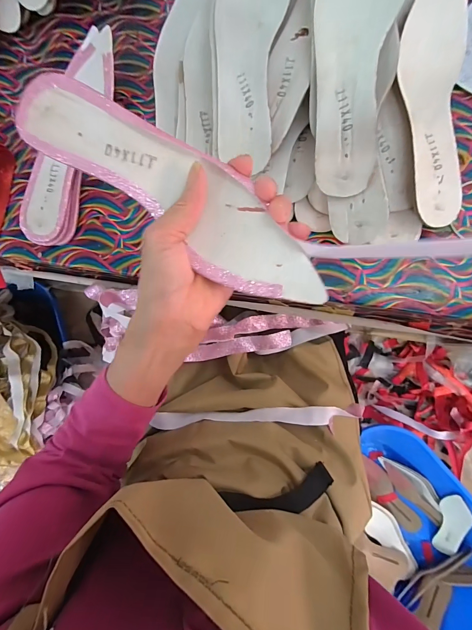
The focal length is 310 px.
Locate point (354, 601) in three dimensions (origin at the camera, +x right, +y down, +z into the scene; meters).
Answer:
(0.076, 0.185, 0.201)

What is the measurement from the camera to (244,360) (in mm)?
497

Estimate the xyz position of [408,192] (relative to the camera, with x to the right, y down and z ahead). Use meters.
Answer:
(0.184, -0.131, 0.332)

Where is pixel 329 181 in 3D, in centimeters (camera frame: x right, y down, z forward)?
(9.7, -13.9, 32.5)

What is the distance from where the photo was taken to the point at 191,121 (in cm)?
36.8

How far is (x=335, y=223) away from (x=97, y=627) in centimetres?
36.8

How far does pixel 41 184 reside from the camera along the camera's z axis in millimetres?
392

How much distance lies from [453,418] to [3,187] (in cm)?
119.8

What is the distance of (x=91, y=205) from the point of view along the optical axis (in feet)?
1.349

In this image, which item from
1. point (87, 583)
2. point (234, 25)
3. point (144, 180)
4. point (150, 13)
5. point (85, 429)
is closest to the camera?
point (87, 583)

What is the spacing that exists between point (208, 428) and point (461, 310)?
0.320 metres

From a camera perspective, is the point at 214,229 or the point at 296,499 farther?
the point at 296,499

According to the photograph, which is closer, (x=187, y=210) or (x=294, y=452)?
(x=187, y=210)

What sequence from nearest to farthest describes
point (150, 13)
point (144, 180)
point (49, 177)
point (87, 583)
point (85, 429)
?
point (87, 583), point (144, 180), point (85, 429), point (49, 177), point (150, 13)

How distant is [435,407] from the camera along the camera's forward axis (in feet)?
3.084

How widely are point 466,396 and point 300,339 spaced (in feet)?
2.612

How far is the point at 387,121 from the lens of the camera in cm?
32.7

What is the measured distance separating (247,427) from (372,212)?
280 mm

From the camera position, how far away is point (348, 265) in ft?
1.180

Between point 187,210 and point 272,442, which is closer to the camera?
point 187,210

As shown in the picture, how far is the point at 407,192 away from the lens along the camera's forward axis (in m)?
0.332

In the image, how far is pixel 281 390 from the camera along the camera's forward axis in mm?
416

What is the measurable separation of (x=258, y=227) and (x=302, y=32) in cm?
24.8
